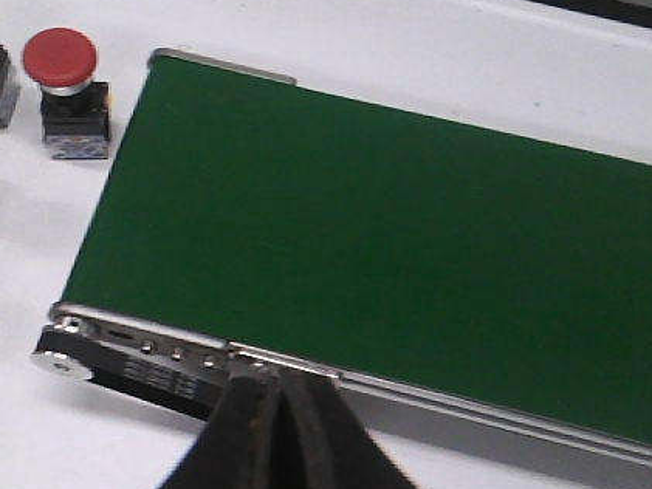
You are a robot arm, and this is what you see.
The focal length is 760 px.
> Need depth of pixel (112, 51) from the camera. Reply in plain English.
The camera is 47.9 cm from pixel (112, 51).
> What is the distance between the camera and pixel (578, 251)? Reply in plain English.
Roughly 37.4 cm from the viewpoint.
> Distance from camera to pixel (418, 50) minus distance to pixel (440, 266): what is it? Reply in plain English.
15.5 cm, approximately.
> Estimate how far pixel (626, 274) lies from pixel (440, 266) in the physical scene. Reply in plain English.
I get 8.9 cm.
> How far is pixel (418, 50) away from pixel (578, 251)? Reply in plain English.
They're about 20.2 cm apart.
